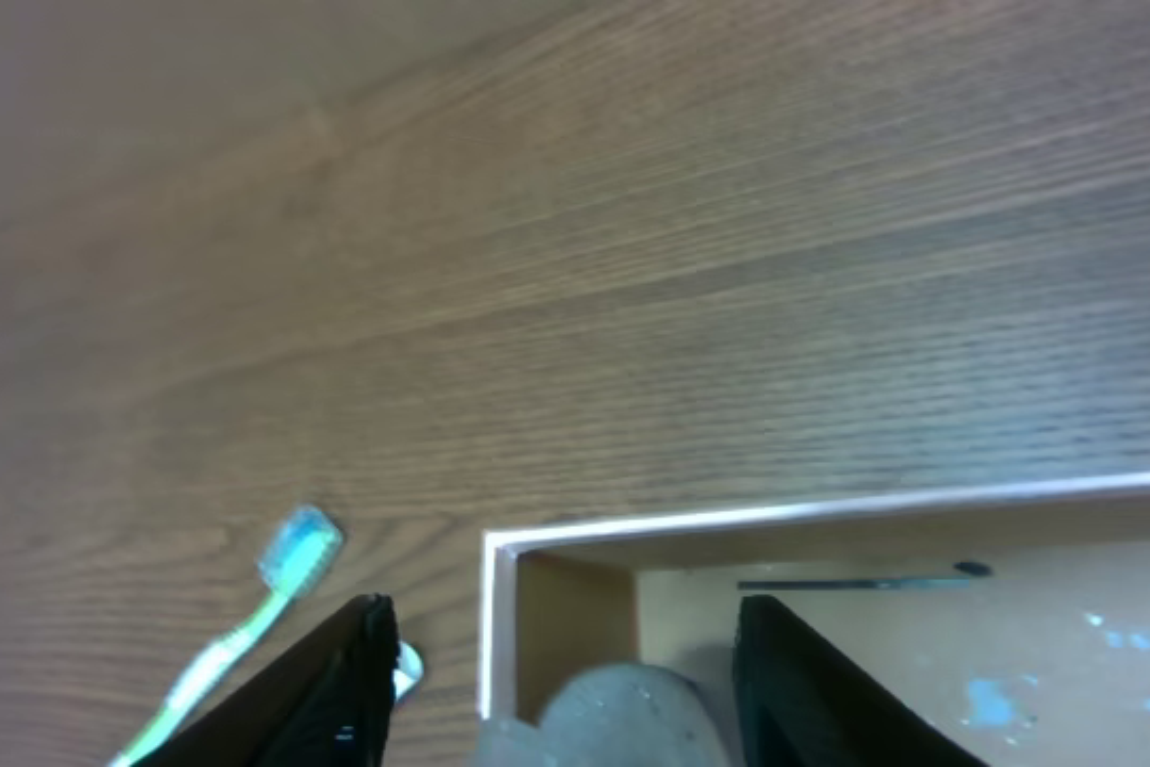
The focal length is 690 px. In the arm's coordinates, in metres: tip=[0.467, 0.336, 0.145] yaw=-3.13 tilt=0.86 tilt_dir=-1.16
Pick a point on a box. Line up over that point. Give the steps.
Box: at (1063, 659)
Spot straight below the gripper: (745, 630)
Offset right in the picture ≈ 0.085 m
Offset up in the picture ≈ -0.007 m
Picture right, in the arm's axes = (cos(yaw), sin(yaw)) = (cos(-3.13), sin(-3.13)) = (-1.000, -0.012)
Picture up, in the arm's axes = (-sin(yaw), cos(yaw)) = (0.012, -1.000)
Move = offset right * picture right + offset up * picture up = 0.085 * (-1.000, -0.012) + (-0.007) * (0.012, -1.000) = (-0.085, 0.006) m
Target = tip + move = (0.467, 0.336) + (-0.085, 0.006) = (0.382, 0.342) m
Length of the move = sqrt((-0.085)^2 + 0.006^2) = 0.085 m
Lined up before the move (within 0.02 m)? 0.085 >= 0.02, so no
